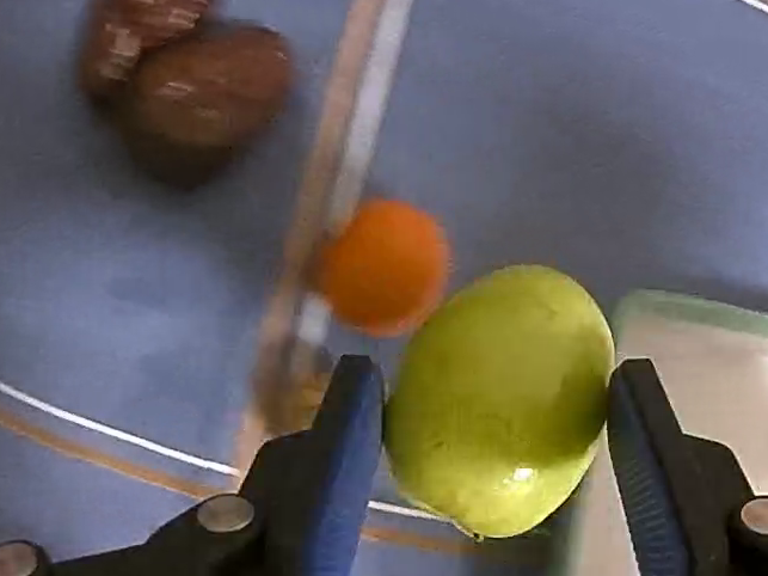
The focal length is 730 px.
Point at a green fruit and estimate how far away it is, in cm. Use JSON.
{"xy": [497, 411], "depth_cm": 10.6}
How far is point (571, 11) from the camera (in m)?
0.26
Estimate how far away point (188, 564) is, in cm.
6.5
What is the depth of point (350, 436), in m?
0.09
